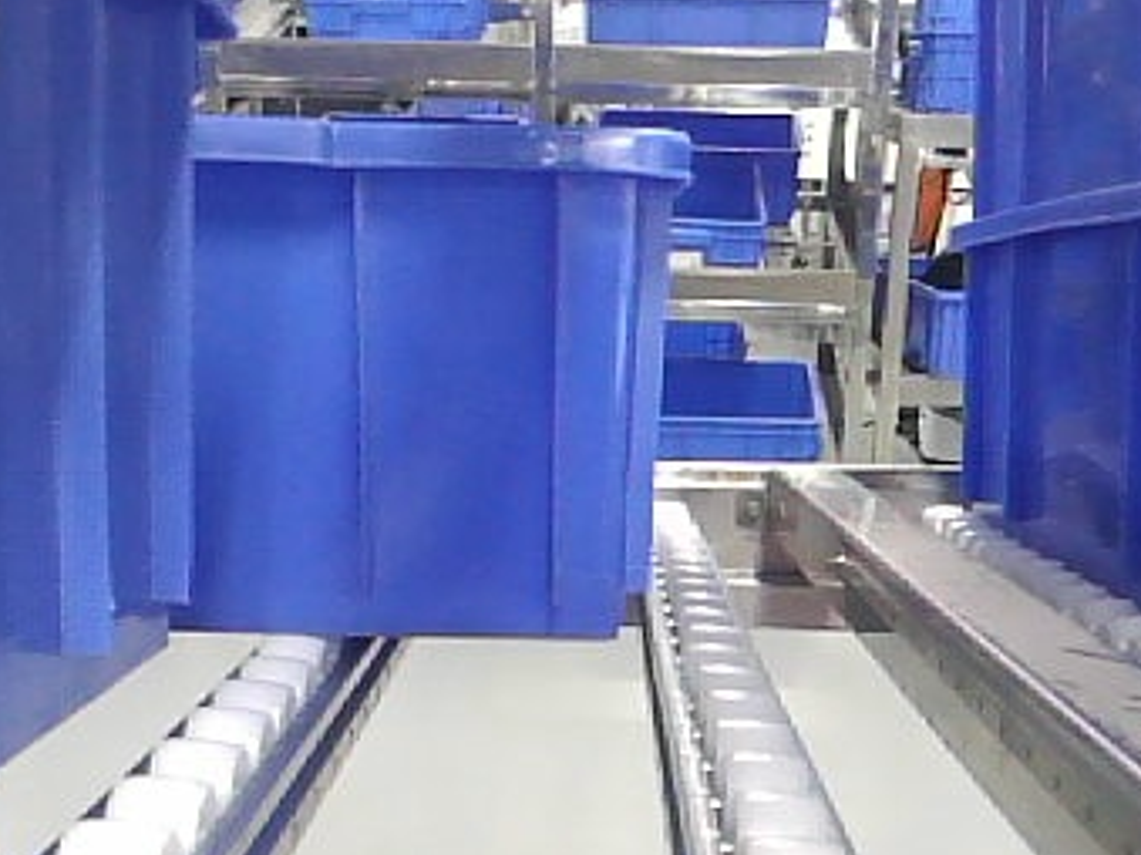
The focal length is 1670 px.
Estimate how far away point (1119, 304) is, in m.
0.696
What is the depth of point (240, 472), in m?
0.555
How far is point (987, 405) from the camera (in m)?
0.879
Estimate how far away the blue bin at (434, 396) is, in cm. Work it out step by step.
Physical span ~ 16.5 cm
Edges: (428, 631), (443, 123)
Span in pixels = sqrt((443 - 428)**2 + (631 - 123)**2) = 508 px
Distance = focal length * physical span / span in pixels = 1670 * 16.5 / 508 = 54.2 cm
